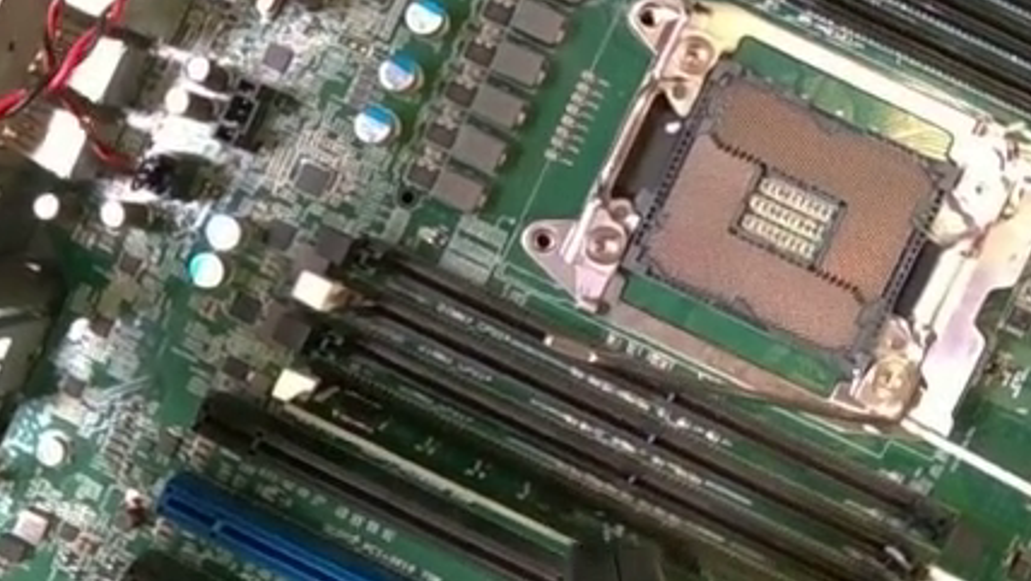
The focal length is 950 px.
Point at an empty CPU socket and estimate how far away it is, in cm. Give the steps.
Pixel: (786, 213)
Edges: (670, 161), (906, 270)
Apparent span = √((906 - 670)² + (270 - 161)²) = 260 px
Physical span ≈ 5.8 cm
Distance = focal length × physical span / apparent span = 950 × 5.8 / 260 = 21.2 cm
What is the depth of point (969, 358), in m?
0.199
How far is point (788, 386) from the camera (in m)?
0.214
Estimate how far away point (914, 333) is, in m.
0.210
